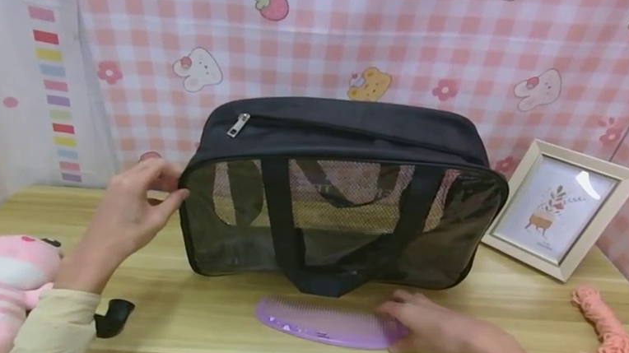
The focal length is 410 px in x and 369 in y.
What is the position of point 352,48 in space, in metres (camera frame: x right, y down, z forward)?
(0.053, -0.202, 0.610)

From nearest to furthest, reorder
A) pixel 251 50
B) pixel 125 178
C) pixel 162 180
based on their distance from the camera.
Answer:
1. pixel 125 178
2. pixel 162 180
3. pixel 251 50

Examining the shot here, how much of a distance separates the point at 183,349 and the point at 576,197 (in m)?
0.581

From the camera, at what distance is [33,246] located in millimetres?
498

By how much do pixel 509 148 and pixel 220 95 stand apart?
0.476 metres

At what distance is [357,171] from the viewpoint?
710 mm

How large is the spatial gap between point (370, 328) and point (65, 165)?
608 mm

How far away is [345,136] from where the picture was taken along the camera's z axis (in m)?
0.452

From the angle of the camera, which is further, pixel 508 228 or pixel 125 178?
pixel 508 228

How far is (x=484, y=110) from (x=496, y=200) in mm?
266

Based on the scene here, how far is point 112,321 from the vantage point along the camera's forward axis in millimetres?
385

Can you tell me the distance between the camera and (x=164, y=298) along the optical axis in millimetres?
524

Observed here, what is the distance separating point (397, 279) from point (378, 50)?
36.7cm

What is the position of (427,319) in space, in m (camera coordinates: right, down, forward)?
(0.120, 0.170, 0.432)

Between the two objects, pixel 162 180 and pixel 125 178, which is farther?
pixel 162 180

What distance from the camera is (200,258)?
20.84 inches

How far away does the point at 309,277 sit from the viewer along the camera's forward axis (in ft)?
1.674

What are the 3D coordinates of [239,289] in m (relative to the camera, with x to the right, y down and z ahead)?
(-0.102, 0.171, 0.544)

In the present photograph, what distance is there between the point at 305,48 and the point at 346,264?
1.126 feet

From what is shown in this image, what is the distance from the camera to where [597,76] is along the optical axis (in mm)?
640

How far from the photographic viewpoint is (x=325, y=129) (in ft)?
1.505

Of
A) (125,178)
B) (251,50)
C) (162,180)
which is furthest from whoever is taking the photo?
(251,50)
